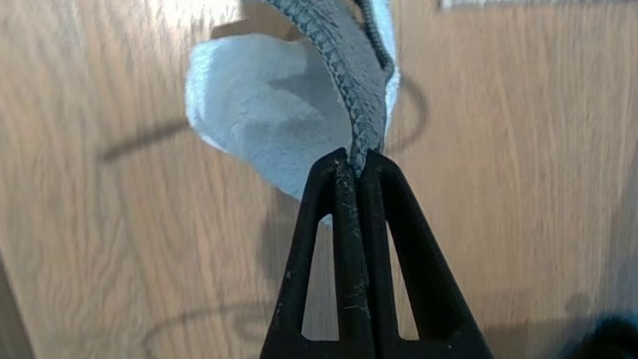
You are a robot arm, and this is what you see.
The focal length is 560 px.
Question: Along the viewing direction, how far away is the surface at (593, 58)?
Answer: 484 mm

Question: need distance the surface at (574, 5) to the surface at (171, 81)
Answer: 336 mm

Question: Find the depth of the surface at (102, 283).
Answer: 516 mm

